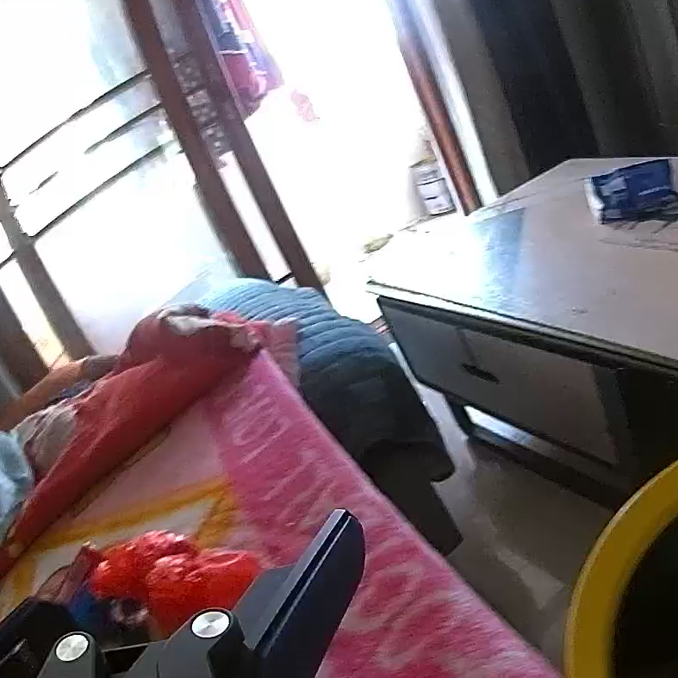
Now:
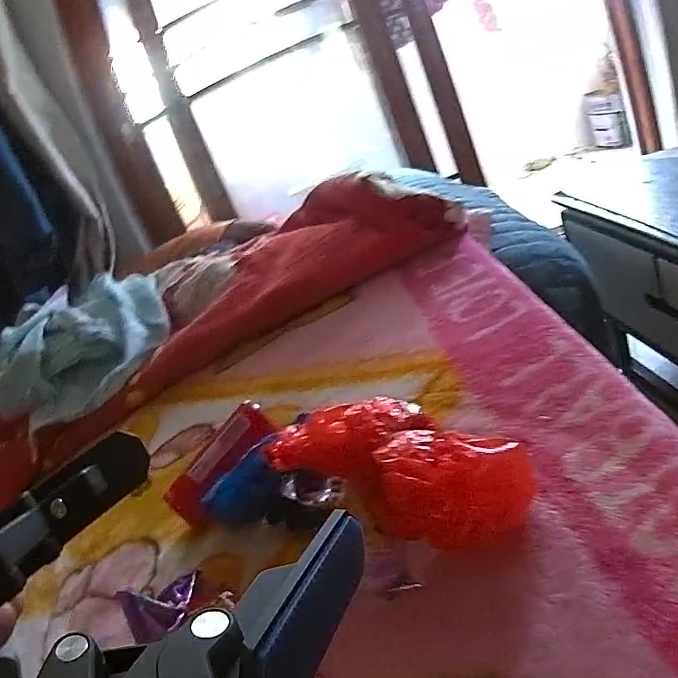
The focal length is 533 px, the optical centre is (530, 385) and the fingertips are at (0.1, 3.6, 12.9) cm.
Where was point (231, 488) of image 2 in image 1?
[77, 619]
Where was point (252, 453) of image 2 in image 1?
[86, 588]
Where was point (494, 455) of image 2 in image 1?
[223, 568]
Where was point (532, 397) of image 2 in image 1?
[283, 507]
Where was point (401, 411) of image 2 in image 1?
[164, 540]
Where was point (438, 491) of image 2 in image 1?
[184, 603]
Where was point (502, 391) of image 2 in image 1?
[264, 505]
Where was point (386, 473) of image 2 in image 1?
[152, 593]
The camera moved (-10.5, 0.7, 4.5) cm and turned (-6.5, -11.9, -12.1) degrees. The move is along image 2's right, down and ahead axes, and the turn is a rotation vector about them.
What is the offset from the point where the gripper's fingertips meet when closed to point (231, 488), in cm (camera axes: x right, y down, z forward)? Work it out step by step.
Match in image 1: (77, 619)
Lens distortion: too large to triangulate
Depth ≈ 26.1 cm
Right of the camera ≈ -16.8 cm
Down from the camera ≈ 5.8 cm
Offset = (right, down, depth) - fingertips = (-16.8, 5.8, 26.1) - (0.1, 3.6, 12.9) = (-16.9, 2.2, 13.2) cm
Would the fingertips close on that exact spot? no
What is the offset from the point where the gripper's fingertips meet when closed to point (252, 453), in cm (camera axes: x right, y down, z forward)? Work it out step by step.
Match in image 1: (86, 588)
Lens distortion: too large to triangulate
Depth ≈ 26.5 cm
Right of the camera ≈ -15.4 cm
Down from the camera ≈ 3.8 cm
Offset = (right, down, depth) - fingertips = (-15.4, 3.8, 26.5) - (0.1, 3.6, 12.9) = (-15.5, 0.2, 13.6) cm
Would the fingertips close on that exact spot? no
